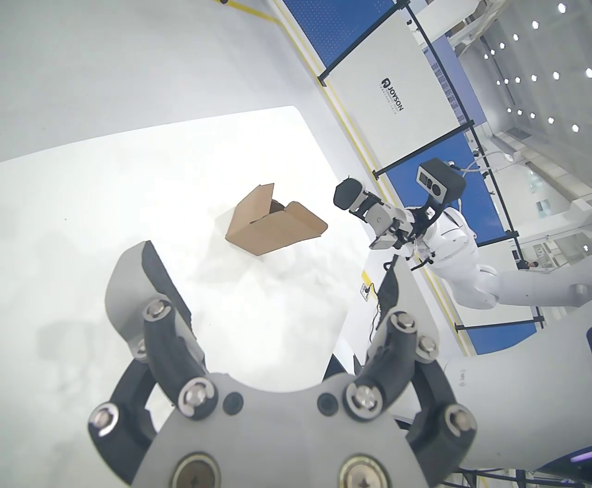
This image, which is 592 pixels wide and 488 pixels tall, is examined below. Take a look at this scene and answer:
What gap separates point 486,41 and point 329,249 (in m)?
5.423

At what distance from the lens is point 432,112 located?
2.383 metres

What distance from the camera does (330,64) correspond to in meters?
2.675

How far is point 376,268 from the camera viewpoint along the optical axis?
2260 millimetres

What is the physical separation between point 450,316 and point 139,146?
4485mm

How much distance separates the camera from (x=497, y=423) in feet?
1.122

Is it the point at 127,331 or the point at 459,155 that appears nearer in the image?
the point at 127,331

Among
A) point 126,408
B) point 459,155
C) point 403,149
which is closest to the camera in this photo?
point 126,408

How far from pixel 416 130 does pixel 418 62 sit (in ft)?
2.260

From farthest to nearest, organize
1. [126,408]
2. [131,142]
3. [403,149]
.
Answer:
[403,149]
[131,142]
[126,408]

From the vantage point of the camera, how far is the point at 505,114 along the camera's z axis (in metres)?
3.586

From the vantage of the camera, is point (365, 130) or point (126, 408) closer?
point (126, 408)

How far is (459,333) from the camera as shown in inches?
138.94

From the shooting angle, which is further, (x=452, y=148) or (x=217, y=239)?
(x=452, y=148)

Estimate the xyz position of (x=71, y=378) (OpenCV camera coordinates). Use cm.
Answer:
(-21.8, 13.5, 20.9)

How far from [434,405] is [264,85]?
2.304 metres

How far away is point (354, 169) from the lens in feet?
8.856

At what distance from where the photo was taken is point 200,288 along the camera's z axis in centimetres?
34.4

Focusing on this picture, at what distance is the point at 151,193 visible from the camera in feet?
1.084

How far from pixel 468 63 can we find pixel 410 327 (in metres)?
5.749

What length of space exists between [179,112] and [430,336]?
57.94 inches

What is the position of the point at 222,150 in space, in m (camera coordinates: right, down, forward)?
(-0.127, -0.204, 0.460)

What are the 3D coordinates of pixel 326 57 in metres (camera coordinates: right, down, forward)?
(0.543, -2.387, 2.657)
